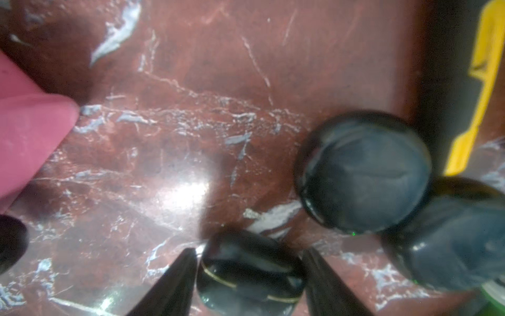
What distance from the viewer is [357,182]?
0.065 m

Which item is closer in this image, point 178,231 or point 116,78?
point 116,78

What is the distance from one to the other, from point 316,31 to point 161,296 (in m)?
0.108

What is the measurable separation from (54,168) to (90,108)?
0.043 metres

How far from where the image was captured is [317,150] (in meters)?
0.066

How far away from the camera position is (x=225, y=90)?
0.079 meters

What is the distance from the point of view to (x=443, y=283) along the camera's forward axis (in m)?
0.075

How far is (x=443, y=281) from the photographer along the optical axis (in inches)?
2.94

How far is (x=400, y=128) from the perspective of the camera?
0.060m

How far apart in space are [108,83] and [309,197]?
0.100 m

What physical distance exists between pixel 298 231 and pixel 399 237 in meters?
0.043

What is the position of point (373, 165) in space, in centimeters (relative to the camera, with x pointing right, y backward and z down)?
(4.4, -6.2, 0.3)

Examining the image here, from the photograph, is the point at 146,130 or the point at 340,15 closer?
the point at 340,15

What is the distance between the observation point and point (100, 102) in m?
0.085

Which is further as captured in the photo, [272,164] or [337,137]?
[272,164]

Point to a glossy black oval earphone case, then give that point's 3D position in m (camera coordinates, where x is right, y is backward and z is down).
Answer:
(245, 276), at (-0.001, -0.083, 0.053)

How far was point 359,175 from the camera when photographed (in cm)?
6.4

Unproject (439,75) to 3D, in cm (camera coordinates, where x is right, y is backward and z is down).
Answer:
(6.6, -6.1, -2.6)
